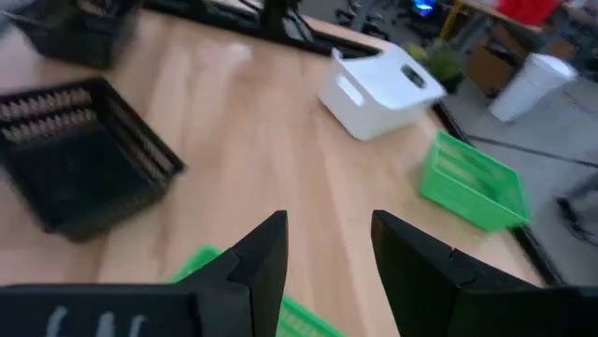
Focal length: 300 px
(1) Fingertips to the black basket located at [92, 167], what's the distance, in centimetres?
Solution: 29.3 centimetres away.
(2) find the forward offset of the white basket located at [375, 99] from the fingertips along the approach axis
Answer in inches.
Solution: Close to 13.1 inches.
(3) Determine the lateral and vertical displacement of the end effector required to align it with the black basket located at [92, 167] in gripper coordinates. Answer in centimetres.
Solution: Shift 22.1 centimetres to the left and 4.8 centimetres down.
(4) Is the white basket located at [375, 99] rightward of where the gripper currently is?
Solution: yes
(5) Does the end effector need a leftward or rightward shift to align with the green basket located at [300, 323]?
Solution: I'm going with left.
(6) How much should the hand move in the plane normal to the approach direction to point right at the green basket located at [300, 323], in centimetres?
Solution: Aligning the claw with the green basket located at [300, 323] in gripper coordinates takes 1.1 centimetres to the left and 13.5 centimetres down.
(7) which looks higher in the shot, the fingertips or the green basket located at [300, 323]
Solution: In the shot, the fingertips appear higher than the green basket located at [300, 323].
